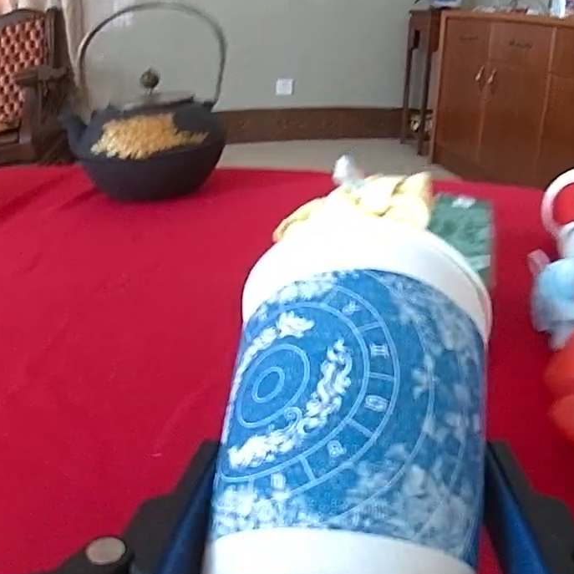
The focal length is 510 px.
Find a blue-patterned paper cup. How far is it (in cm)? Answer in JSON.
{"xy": [347, 500], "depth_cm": 7.8}
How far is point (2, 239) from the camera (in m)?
0.372
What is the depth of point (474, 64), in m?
1.891
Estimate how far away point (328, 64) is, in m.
2.470
